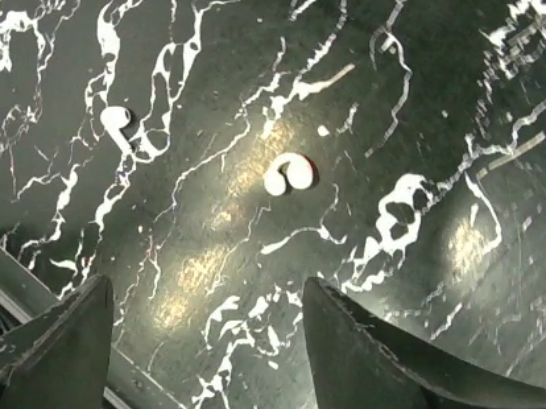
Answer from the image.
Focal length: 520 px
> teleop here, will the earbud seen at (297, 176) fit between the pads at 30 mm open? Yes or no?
Yes.
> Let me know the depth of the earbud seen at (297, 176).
Around 292 mm.
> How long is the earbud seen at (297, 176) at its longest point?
Around 29 mm.
